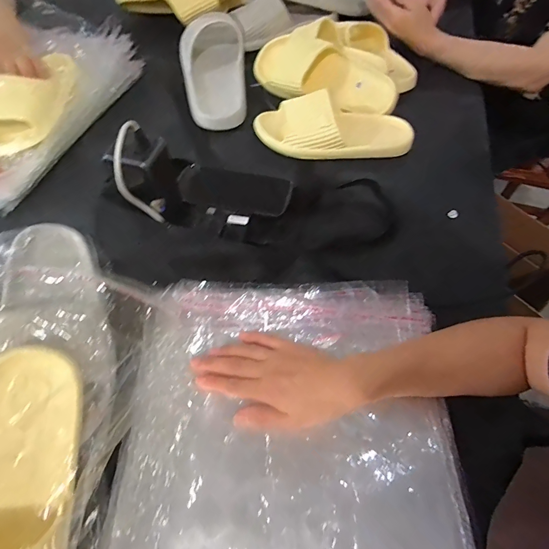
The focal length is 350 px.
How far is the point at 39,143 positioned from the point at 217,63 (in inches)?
13.29

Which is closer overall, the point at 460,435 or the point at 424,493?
the point at 424,493

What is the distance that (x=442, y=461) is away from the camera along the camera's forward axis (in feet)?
1.084

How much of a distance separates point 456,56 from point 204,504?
0.869 m

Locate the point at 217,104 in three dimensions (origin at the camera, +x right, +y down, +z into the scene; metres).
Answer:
(-0.096, -0.285, 0.589)

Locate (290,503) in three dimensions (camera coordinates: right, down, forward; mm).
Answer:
(14, 203, 311)

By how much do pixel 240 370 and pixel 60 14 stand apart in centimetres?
68.3

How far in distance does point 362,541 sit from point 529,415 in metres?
0.257

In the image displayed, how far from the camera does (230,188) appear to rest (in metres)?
0.497

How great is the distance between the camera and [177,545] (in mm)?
288

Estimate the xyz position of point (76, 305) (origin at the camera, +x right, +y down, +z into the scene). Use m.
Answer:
(-0.195, 0.031, 0.346)

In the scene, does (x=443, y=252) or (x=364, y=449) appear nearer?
(x=364, y=449)

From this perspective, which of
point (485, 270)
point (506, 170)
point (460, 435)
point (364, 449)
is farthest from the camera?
point (506, 170)

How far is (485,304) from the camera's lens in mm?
516

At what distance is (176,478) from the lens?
0.317m

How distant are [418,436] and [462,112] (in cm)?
62.2

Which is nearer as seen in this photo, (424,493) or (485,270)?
(424,493)

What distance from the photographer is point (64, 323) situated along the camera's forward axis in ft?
1.082

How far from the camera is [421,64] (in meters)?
0.702

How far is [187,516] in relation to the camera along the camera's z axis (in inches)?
11.80

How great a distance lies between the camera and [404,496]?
314 mm

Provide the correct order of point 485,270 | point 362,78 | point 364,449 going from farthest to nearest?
1. point 362,78
2. point 485,270
3. point 364,449

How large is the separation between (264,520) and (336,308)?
0.215 m
